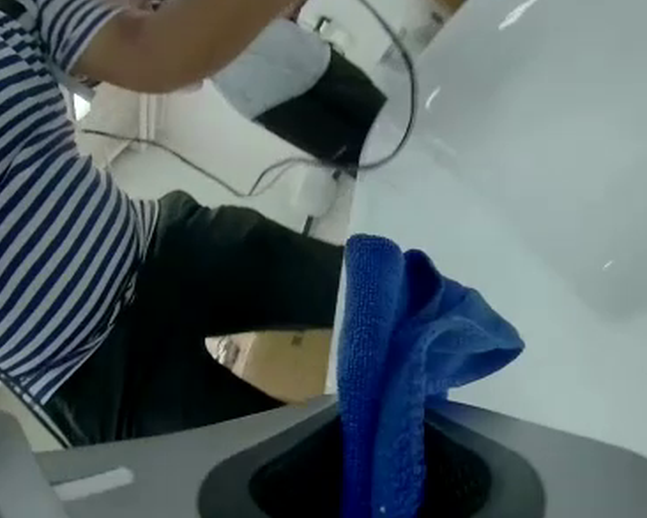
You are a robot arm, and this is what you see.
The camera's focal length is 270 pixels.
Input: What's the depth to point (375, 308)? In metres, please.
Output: 0.091 metres.
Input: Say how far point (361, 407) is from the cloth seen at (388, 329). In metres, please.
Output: 0.028 metres.
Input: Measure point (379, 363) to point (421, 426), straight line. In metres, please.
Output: 0.025 metres.
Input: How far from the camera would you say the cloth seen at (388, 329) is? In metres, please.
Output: 0.090 metres.
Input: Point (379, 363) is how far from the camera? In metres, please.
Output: 0.085 metres.
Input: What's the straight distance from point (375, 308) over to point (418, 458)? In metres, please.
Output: 0.052 metres.
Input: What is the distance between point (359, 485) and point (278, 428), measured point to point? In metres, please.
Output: 0.035 metres.
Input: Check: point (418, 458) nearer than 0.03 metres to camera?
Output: Nope.
